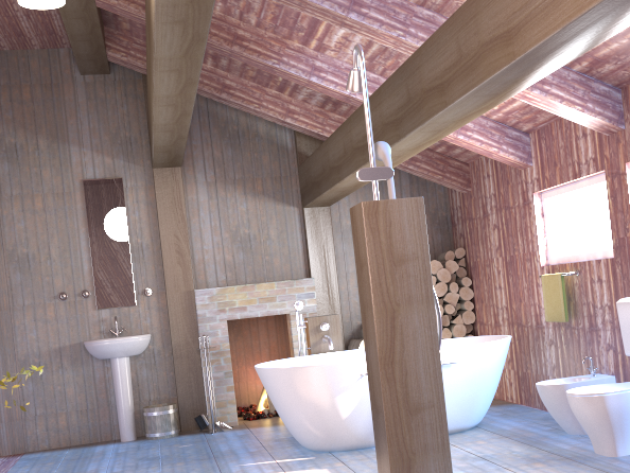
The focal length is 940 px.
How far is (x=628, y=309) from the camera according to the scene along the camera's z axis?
5528mm

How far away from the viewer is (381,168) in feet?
13.3

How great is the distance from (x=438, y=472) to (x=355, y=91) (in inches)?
66.7

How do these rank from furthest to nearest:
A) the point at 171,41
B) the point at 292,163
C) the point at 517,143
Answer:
the point at 292,163, the point at 517,143, the point at 171,41

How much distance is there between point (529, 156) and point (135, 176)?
377cm

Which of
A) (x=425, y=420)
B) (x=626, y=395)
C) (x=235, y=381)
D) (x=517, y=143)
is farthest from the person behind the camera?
(x=235, y=381)

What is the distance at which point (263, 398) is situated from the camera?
30.8 ft

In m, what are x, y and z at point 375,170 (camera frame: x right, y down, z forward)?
(0.26, -0.28, 4.04)

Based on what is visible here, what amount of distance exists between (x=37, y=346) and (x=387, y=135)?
14.7 feet

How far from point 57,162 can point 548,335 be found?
4.72m

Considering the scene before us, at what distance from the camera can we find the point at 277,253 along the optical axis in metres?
9.19

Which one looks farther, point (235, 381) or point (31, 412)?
point (235, 381)

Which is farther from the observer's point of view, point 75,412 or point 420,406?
point 75,412

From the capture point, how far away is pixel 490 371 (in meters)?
6.80

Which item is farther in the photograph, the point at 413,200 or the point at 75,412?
the point at 75,412

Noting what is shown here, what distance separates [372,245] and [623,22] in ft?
4.11

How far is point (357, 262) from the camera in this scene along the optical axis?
3.93 metres

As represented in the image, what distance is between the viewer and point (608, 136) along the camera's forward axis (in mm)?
5997

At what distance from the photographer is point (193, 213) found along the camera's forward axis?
9.08 metres

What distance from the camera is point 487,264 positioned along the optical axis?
8.53m

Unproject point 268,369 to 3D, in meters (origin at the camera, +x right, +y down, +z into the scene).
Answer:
(-0.32, 0.94, 6.63)

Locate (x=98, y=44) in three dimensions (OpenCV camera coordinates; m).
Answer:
(-1.77, -1.57, 8.05)

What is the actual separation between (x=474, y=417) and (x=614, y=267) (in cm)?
159
